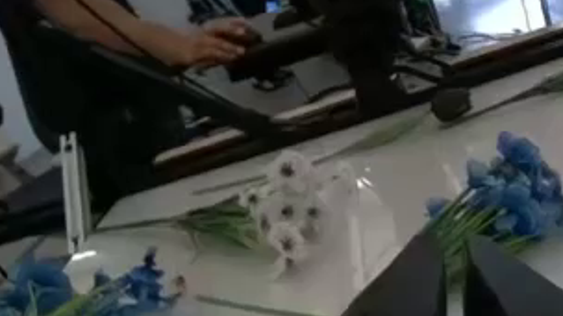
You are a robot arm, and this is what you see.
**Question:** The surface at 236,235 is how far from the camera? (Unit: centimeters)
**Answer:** 52.8 cm

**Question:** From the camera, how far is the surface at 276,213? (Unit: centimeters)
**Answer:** 49.3 cm

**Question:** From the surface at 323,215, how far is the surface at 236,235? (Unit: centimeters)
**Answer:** 7.6 cm

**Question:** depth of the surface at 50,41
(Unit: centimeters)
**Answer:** 75.6 cm

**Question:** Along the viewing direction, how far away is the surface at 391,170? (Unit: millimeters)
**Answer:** 575 mm

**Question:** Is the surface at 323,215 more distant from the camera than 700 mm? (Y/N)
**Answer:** N

